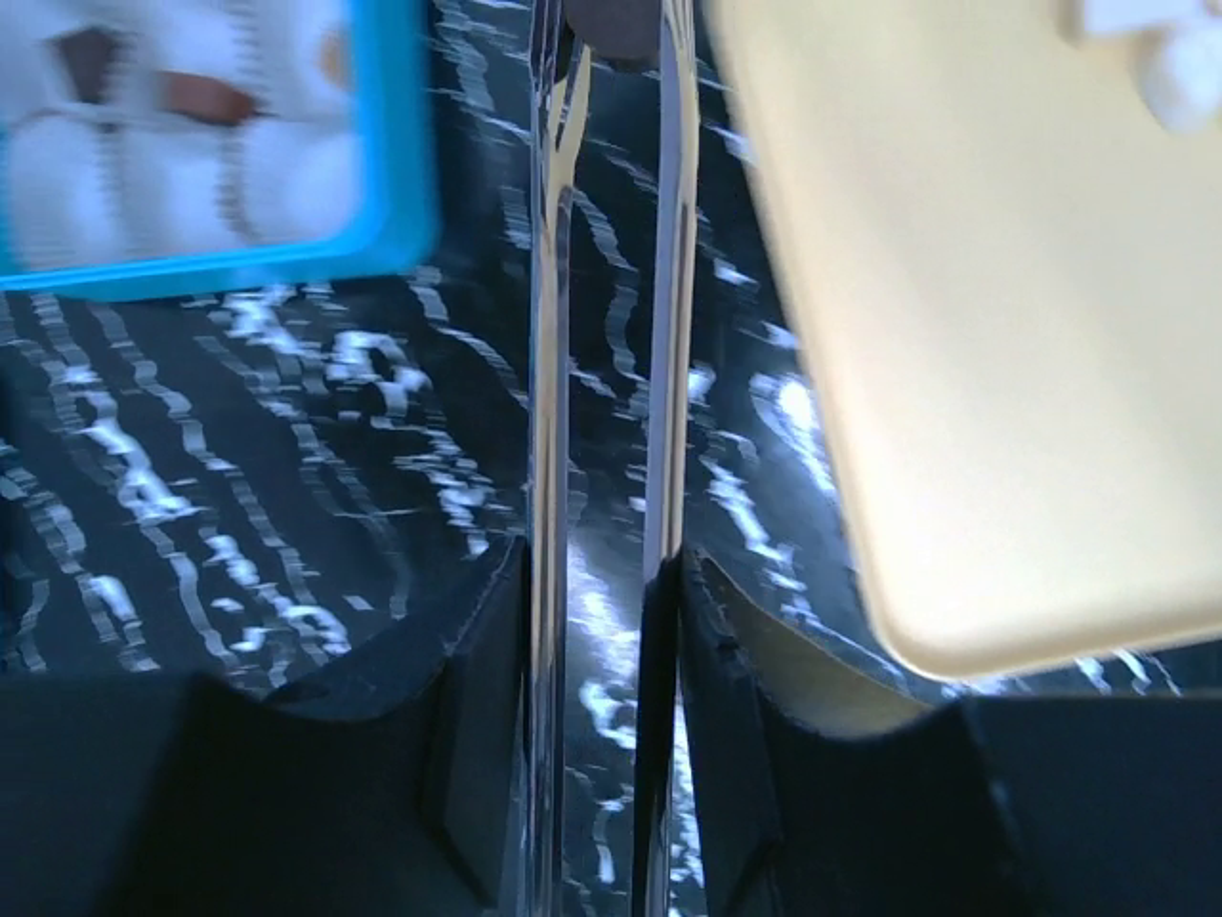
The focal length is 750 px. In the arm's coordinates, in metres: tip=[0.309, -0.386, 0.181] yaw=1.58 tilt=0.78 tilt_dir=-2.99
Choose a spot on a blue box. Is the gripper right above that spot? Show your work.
Blue box: at (392, 234)
Spot straight below the gripper: (665, 473)
Gap right in the image ≈ -0.104 m
Gap up in the image ≈ 0.094 m
Image right, in the arm's axes = (cos(yaw), sin(yaw)) = (cos(1.58), sin(1.58)) = (-0.009, 1.000)
Image up, in the arm's axes = (-sin(yaw), cos(yaw)) = (-1.000, -0.009)
Move = gap right × image right + gap up × image up = -0.104 × (-0.009, 1.000) + 0.094 × (-1.000, -0.009) = (-0.093, -0.105) m
Goal = tip + move = (0.309, -0.386) + (-0.093, -0.105) = (0.216, -0.491) m
Length of the move = √((-0.093)² + (-0.105)²) = 0.140 m
Lined up (within 0.02 m)? 0.140 ≥ 0.02, so no
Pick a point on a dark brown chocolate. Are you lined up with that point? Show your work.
Dark brown chocolate: at (197, 96)
Spot straight below the gripper: (665, 473)
Gap right in the image ≈ -0.197 m
Gap up in the image ≈ 0.156 m
Image right, in the arm's axes = (cos(yaw), sin(yaw)) = (cos(1.58), sin(1.58)) = (-0.009, 1.000)
Image up, in the arm's axes = (-sin(yaw), cos(yaw)) = (-1.000, -0.009)
Move = gap right × image right + gap up × image up = -0.197 × (-0.009, 1.000) + 0.156 × (-1.000, -0.009) = (-0.154, -0.198) m
Goal = tip + move = (0.309, -0.386) + (-0.154, -0.198) = (0.155, -0.584) m
Length of the move = √((-0.154)² + (-0.198)²) = 0.251 m
Lined up (within 0.02 m)? 0.251 ≥ 0.02, so no
